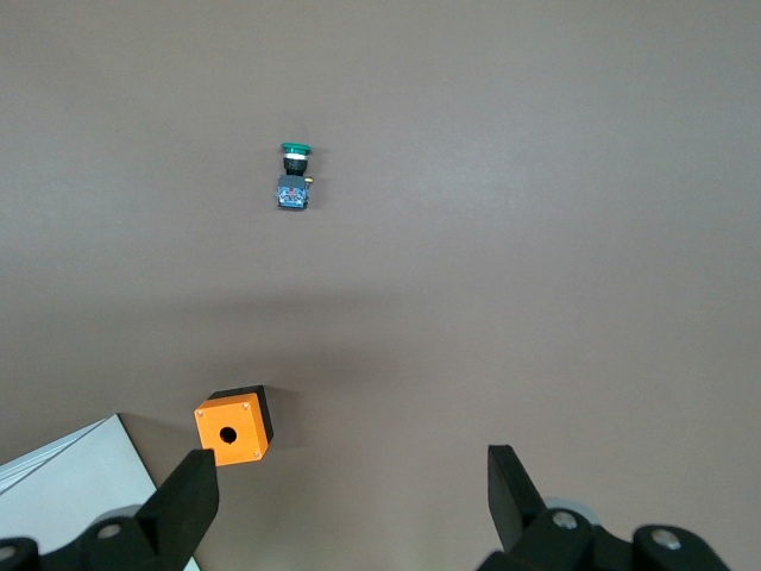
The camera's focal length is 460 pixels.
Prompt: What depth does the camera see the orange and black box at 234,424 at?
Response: 57.8 cm

